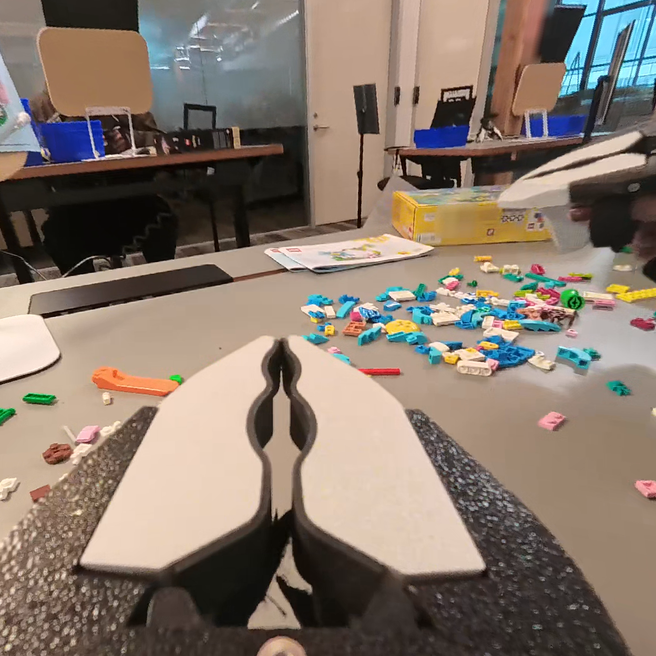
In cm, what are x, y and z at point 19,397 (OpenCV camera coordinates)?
(-24.4, 5.7, 30.1)

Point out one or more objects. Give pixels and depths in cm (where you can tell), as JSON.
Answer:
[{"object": "orange brick separator", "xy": [133, 382], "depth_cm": 31.2}, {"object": "grey table", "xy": [592, 549], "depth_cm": 19.1}, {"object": "yellow box", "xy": [461, 216]}]

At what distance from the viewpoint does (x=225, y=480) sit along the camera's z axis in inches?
2.89

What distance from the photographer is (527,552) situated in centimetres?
6.7

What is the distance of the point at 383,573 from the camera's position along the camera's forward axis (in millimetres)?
61

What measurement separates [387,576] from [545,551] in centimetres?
2.6

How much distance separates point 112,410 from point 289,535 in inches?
6.81

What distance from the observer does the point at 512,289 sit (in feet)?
1.679

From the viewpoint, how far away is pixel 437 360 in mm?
350

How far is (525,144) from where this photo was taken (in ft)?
8.090

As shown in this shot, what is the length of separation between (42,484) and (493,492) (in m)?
0.246

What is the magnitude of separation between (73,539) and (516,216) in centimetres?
72.9

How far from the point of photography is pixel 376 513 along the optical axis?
70 millimetres

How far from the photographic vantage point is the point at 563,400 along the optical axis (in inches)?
11.89

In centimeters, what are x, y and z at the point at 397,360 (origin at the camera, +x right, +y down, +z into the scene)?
(5.4, 3.2, 35.5)
